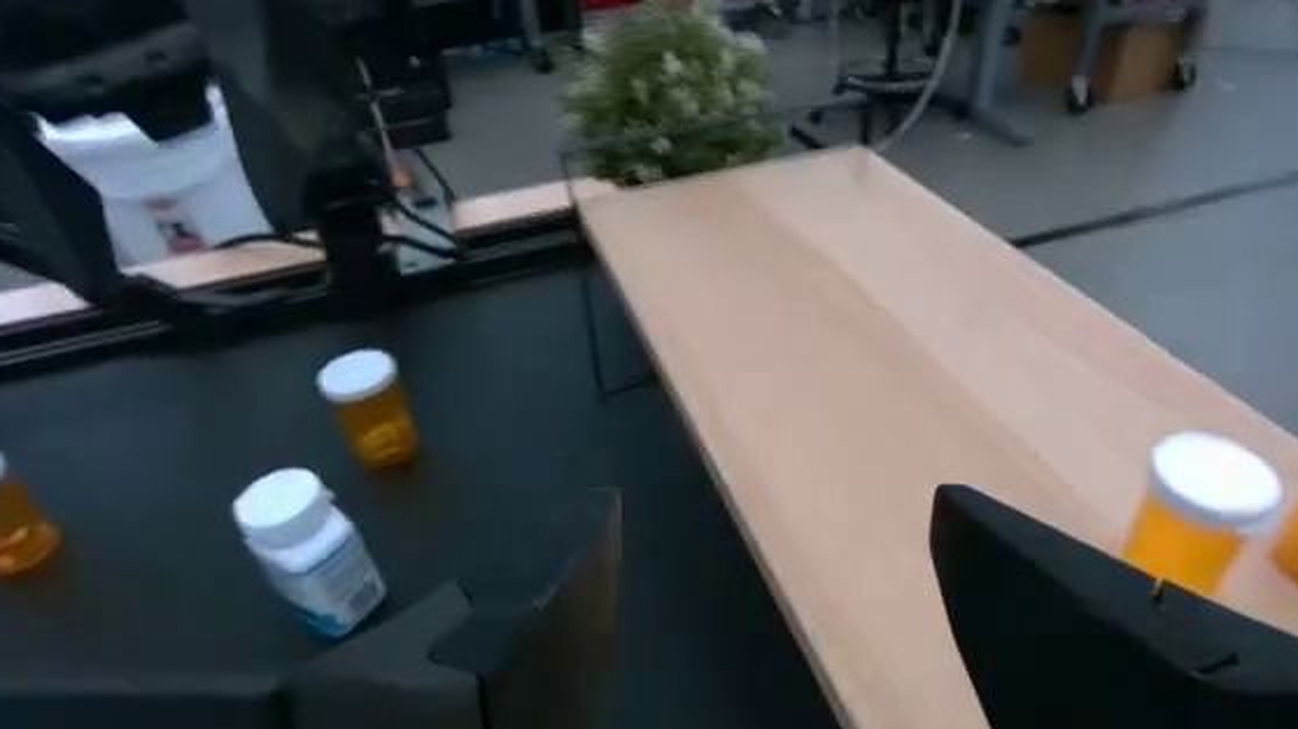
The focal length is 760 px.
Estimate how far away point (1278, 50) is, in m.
3.495
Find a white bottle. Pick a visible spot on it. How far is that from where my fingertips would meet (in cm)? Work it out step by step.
Where the fingertips would meet: pixel (775, 513), depth ≈ 10.9 cm
White bottle: pixel (304, 541), depth ≈ 36.4 cm
Forward = object depth - fingertip depth = 36.4 - 10.9 = 25.5 cm
Right of the fingertips ≈ -20.4 cm
Down from the fingertips ≈ 5.8 cm
Straight-line distance = √(forward² + right² + down²) = √(25.5² + (-20.4)² + 5.8²) = 33.2 cm
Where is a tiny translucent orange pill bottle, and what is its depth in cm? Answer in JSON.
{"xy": [1215, 494], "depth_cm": 16.7}
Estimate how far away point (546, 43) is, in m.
3.835
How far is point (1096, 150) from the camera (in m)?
2.763
